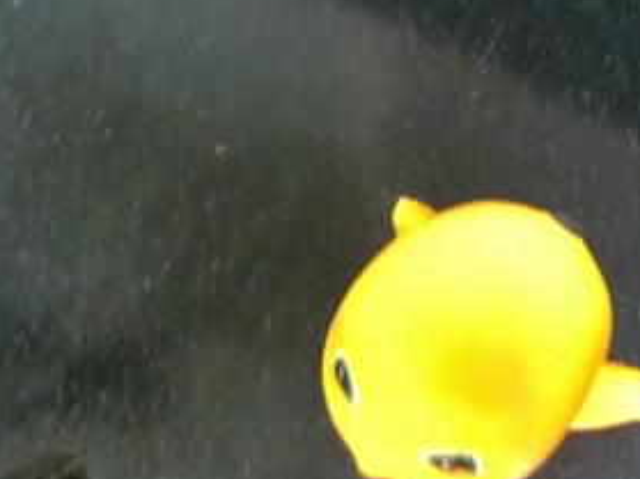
Checking: how far is the orange-yellow fish toy at (473, 349) from my camera right now? Measure in centimetres. Return JSON.
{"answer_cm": 14.5}
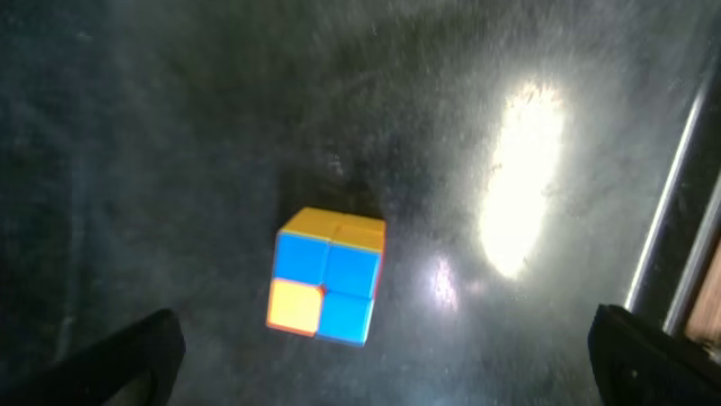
Checking: how far is the shared colour cube at (327, 276) from my camera right now? Measure in centimetres. Return JSON.
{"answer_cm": 18.0}
